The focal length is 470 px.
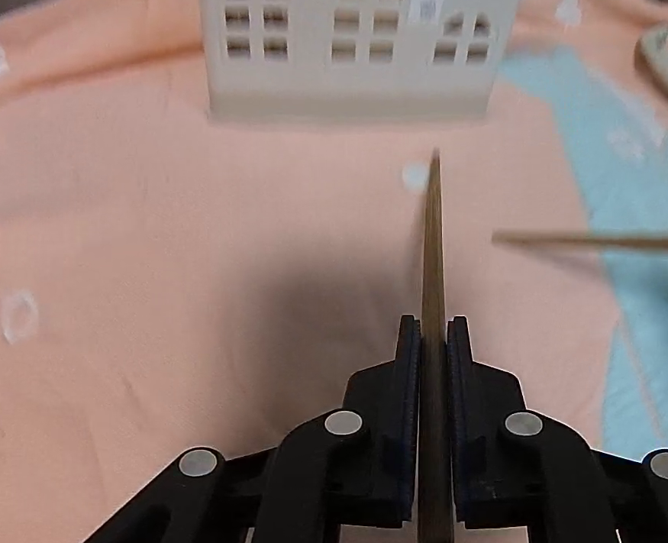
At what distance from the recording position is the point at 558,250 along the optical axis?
0.766 ft

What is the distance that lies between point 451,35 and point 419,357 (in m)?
0.211

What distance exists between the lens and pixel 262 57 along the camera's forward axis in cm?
25.0

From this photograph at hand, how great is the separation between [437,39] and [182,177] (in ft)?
0.549

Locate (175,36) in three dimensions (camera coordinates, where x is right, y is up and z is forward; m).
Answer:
(-0.130, 0.173, 0.317)

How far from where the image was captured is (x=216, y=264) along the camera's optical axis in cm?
22.3

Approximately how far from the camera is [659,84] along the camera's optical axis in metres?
0.350

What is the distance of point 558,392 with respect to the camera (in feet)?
0.609

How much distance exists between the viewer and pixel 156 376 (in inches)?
7.42

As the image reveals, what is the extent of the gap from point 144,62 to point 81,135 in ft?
0.292

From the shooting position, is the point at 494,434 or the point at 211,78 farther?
the point at 211,78

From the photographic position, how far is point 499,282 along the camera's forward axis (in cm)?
22.1

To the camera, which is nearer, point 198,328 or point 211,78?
point 198,328

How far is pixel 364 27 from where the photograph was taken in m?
0.234

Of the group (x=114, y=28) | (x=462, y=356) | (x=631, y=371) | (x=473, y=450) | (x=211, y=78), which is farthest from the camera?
(x=114, y=28)

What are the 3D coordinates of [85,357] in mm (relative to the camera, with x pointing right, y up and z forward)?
(-114, -41, 190)

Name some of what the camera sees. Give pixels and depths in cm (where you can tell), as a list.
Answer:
- brown chopstick (432,269)
- cream utensil holder (354,24): 23.2 cm

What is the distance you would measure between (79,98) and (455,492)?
1.135ft
